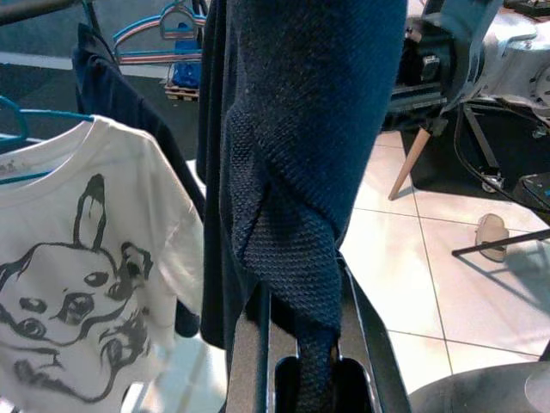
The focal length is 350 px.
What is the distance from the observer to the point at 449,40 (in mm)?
211

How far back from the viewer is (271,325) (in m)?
0.070

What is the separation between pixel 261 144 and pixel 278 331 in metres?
0.038

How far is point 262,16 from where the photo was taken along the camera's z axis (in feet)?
0.238

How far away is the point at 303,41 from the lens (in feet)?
0.220

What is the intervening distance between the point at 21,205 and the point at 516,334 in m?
1.296

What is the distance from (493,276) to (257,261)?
1424 millimetres

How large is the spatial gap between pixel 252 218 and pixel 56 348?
49.9 centimetres

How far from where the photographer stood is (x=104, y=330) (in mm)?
481

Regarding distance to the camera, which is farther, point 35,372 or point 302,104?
point 35,372

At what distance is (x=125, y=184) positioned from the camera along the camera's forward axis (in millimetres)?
401

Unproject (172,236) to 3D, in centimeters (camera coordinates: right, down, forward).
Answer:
(-13.2, 3.8, 44.1)

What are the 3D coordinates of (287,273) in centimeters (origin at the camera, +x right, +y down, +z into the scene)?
(0.2, 1.4, 7.1)

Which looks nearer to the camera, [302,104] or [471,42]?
[302,104]

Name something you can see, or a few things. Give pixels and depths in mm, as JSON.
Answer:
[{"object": "knit fabric", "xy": [301, 172], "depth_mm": 69}]

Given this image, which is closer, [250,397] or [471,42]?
[250,397]

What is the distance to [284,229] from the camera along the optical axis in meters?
0.071

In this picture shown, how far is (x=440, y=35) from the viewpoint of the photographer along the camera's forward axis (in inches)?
8.21
